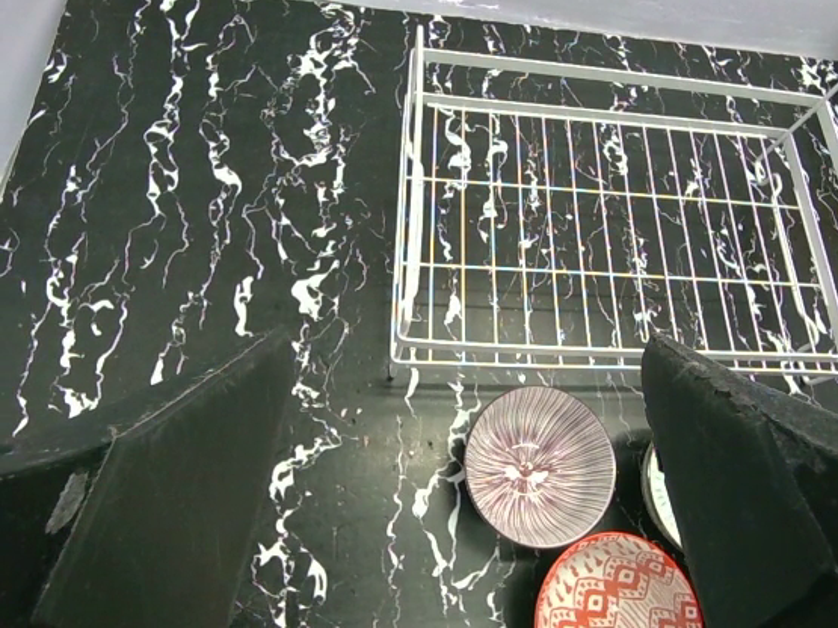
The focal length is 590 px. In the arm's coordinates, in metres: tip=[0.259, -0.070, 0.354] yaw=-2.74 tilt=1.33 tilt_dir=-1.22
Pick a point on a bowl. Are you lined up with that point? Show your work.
Bowl: at (538, 462)
Where the gripper would land if it went straight down: (383, 485)
Error right in the image ≈ 0.119 m
Error up in the image ≈ 0.018 m
Image right, in the arm's axes = (cos(yaw), sin(yaw)) = (cos(-2.74), sin(-2.74)) = (-0.920, -0.391)
Image up, in the arm's axes = (-sin(yaw), cos(yaw)) = (0.391, -0.920)
Move = error right · image right + error up · image up = 0.119 · (-0.920, -0.391) + 0.018 · (0.391, -0.920) = (-0.102, -0.063) m
New position = tip + move = (0.259, -0.070) + (-0.102, -0.063) = (0.157, -0.133) m
Length of the move = √((-0.102)² + (-0.063)²) = 0.120 m
Lined up (within 0.02 m)? 0.120 ≥ 0.02, so no
